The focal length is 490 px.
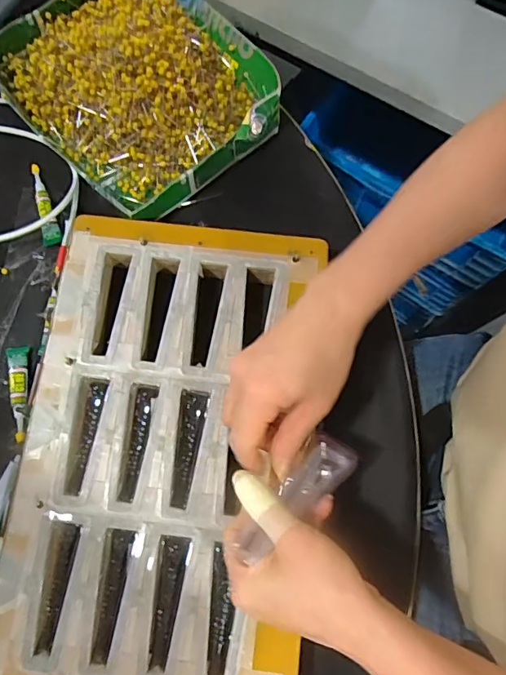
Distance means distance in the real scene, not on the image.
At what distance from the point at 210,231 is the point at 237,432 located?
0.631 feet

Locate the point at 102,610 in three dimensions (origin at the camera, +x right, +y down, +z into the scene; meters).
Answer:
(-0.110, 0.199, 0.352)

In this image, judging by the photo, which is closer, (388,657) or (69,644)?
(388,657)

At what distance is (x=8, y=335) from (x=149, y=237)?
0.158 m

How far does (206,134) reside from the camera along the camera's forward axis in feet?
1.562

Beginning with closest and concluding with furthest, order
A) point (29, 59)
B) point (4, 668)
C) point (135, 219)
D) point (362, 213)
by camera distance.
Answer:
point (4, 668)
point (135, 219)
point (29, 59)
point (362, 213)

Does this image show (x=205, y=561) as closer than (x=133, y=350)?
Yes

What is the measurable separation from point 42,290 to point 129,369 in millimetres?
128

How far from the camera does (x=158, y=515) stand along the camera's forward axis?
368 mm

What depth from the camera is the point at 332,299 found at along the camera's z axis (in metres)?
0.325

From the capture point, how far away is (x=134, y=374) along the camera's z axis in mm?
396

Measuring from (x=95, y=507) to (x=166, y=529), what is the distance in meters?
0.057

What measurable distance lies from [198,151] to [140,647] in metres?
0.421

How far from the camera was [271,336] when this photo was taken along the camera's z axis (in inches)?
12.82

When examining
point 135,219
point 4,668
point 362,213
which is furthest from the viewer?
point 362,213

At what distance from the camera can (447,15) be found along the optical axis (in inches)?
21.17

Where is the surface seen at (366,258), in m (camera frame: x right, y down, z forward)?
(0.074, -0.052, 0.331)

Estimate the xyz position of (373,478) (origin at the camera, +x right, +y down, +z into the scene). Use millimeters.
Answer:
(100, 118, 417)

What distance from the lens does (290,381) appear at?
304 millimetres

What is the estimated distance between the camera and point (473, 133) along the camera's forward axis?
341 mm

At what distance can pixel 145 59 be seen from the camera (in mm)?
438

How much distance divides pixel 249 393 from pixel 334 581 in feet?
0.382

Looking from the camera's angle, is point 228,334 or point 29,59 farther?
point 29,59
